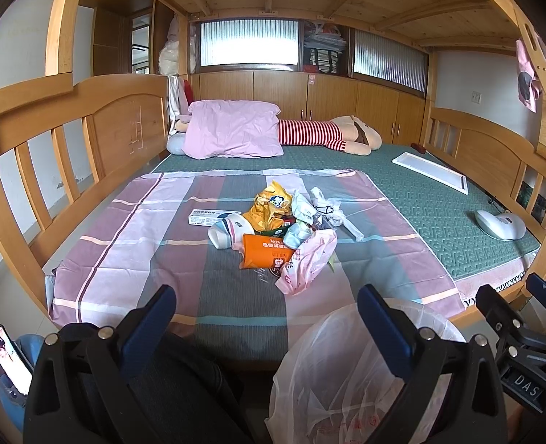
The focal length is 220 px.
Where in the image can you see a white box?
[211,216]

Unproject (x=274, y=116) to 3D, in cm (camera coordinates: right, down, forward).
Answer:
(1.2, -60.3, 117.8)

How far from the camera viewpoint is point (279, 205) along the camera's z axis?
0.507 meters

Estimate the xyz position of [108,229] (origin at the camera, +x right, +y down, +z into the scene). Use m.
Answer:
(-0.472, 0.019, 0.516)

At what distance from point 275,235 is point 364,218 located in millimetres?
296

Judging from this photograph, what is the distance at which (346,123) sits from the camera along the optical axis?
124.9cm

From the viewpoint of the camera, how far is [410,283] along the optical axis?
1.343 ft

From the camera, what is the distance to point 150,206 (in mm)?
638

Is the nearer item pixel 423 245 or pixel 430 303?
pixel 430 303

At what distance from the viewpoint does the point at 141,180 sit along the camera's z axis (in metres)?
0.780

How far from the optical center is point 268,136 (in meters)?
1.104

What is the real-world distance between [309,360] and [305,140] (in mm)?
1178

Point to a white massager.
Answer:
[500,225]

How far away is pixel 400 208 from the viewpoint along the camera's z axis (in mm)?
688

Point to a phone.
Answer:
(8, 358)

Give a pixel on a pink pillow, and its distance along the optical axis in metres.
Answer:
(235,130), 1.048 metres

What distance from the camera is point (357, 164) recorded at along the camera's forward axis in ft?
3.439

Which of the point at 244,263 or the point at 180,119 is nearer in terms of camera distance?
the point at 244,263

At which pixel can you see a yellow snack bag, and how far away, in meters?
(269, 207), 0.501 meters

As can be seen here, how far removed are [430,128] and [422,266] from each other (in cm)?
169.4

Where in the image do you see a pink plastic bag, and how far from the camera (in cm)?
[308,265], 39.0 cm

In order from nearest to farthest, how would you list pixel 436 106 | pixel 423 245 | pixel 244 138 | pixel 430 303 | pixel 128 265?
pixel 430 303 < pixel 128 265 < pixel 423 245 < pixel 244 138 < pixel 436 106

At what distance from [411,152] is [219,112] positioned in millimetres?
1414
